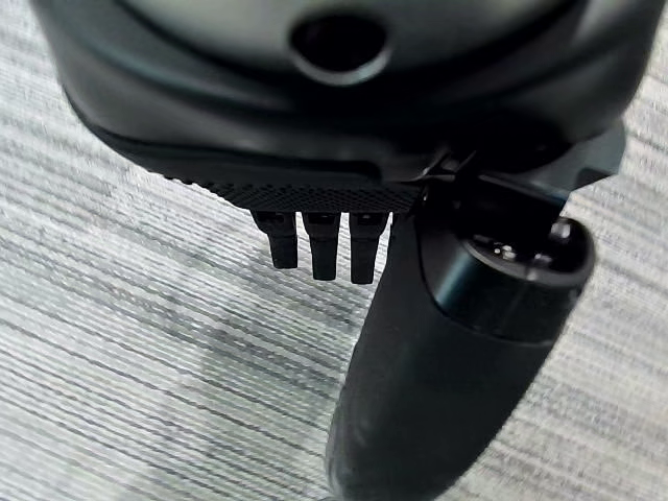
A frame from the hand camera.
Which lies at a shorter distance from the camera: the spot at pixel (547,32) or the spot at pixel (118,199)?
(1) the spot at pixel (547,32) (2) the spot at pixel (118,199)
1
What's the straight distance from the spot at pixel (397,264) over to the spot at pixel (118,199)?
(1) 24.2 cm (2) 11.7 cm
1
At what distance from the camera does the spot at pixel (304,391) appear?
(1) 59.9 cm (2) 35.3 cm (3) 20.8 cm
3
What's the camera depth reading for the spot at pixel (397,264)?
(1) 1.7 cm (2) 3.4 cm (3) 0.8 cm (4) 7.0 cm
4
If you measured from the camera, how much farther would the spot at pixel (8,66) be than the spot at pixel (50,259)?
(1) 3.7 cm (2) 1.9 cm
1
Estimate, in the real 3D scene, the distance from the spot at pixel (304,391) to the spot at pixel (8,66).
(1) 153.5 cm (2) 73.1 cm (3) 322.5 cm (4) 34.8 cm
4
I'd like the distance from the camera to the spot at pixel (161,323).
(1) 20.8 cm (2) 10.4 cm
1
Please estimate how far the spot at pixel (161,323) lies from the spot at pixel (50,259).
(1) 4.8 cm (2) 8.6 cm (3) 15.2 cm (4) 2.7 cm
2
